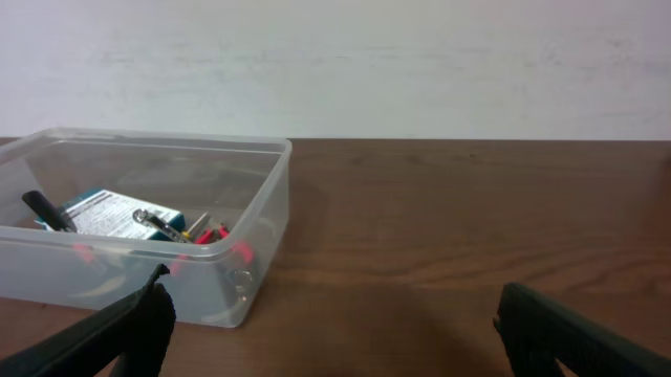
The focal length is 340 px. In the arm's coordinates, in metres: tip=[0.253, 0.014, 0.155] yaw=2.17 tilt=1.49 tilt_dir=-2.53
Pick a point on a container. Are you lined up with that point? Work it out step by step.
Container: pixel (199, 174)
Going straight down, the gripper lands: below the picture
Offset right in the picture ≈ -0.168 m
Offset up in the picture ≈ 0.298 m
Picture right, in the arm's axes = (cos(yaw), sin(yaw)) = (cos(2.17), sin(2.17)) = (-0.564, 0.826)
Picture up, in the arm's axes = (-sin(yaw), cos(yaw)) = (-0.826, -0.564)
Move = offset right × picture right + offset up × picture up = -0.168 × (-0.564, 0.826) + 0.298 × (-0.826, -0.564) = (-0.151, -0.307) m
Target = tip + move = (0.253, 0.014) + (-0.151, -0.307) = (0.102, -0.293) m
Length of the move = √((-0.151)² + (-0.307)²) = 0.342 m
Lined up (within 0.02 m)? 0.342 ≥ 0.02, so no
